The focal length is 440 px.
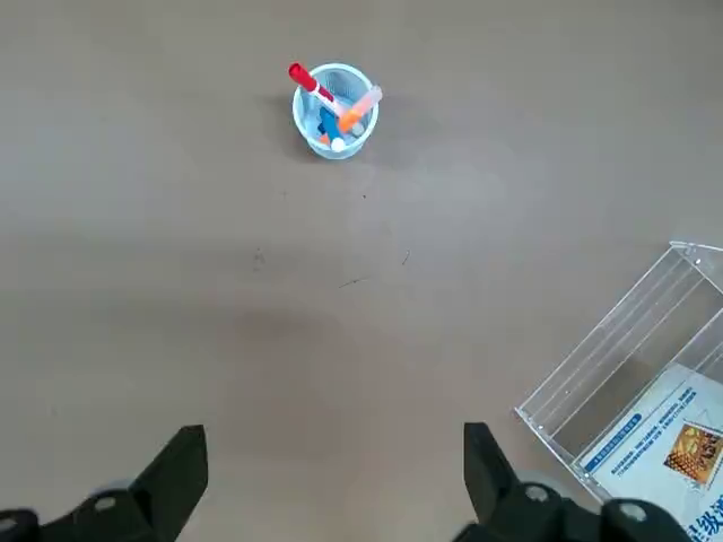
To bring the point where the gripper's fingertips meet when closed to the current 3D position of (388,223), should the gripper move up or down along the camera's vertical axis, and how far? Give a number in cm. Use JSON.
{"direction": "up", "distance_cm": 12.0}

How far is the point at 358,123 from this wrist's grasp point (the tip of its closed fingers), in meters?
0.423

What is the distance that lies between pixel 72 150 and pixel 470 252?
53.3 centimetres

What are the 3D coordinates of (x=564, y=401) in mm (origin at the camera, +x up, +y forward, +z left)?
(-180, 610, -282)

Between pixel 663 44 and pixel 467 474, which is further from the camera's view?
pixel 663 44

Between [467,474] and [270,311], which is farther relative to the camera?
[270,311]

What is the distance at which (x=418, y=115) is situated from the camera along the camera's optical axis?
560 mm

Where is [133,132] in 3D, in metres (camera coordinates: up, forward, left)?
(0.180, 0.555, 0.293)

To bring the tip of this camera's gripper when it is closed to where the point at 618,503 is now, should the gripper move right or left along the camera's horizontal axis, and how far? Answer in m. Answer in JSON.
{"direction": "right", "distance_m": 0.062}

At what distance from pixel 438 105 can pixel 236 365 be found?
17.18 inches

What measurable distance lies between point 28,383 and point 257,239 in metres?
0.373

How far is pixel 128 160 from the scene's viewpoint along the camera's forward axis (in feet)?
1.836

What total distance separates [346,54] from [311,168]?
5.86 inches

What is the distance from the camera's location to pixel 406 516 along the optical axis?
2.070 feet

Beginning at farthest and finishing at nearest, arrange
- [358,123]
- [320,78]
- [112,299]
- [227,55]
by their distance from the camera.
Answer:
[112,299], [227,55], [358,123], [320,78]

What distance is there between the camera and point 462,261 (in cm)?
58.6

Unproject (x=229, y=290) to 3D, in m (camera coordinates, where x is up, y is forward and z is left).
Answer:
(-0.024, 0.583, 0.178)

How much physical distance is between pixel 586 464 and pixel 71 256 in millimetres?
703

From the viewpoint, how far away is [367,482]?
0.623m

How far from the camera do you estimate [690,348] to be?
1.972 feet

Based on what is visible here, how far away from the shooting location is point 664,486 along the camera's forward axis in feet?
1.472

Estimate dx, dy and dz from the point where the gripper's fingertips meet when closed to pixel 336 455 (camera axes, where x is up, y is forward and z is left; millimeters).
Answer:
(-204, 461, 30)

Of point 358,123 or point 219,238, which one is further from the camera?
point 219,238

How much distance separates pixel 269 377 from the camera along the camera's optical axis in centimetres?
60.0

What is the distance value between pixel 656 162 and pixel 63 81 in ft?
2.532

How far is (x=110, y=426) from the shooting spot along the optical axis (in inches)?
23.76

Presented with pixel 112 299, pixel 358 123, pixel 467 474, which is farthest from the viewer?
pixel 112 299
